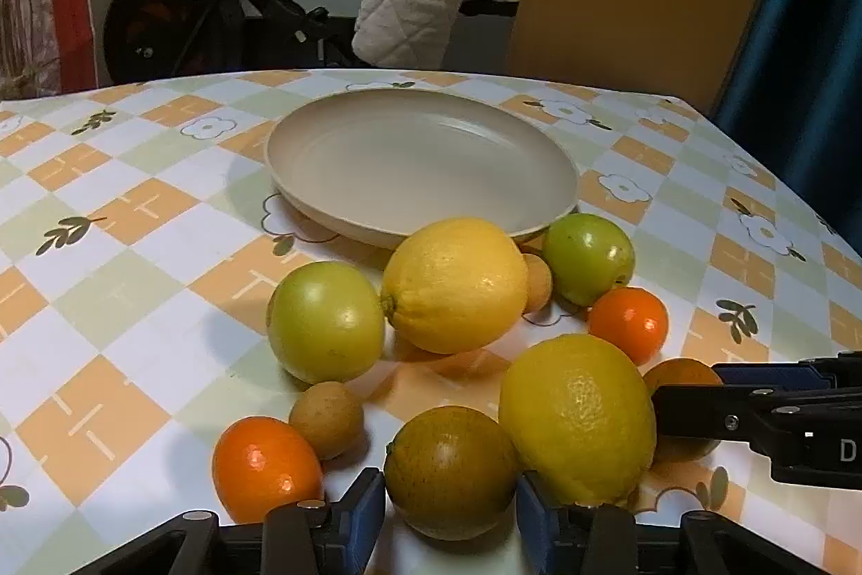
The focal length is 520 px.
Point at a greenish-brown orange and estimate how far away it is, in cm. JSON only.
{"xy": [450, 472], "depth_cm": 14.4}
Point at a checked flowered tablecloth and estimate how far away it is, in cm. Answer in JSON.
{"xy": [78, 320], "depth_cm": 20.9}
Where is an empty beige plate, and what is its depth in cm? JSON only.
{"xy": [418, 165], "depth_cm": 32.9}
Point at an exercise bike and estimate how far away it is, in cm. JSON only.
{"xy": [196, 20], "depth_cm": 91.7}
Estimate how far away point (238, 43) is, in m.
0.985
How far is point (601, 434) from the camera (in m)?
0.161
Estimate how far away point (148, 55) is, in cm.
100.1
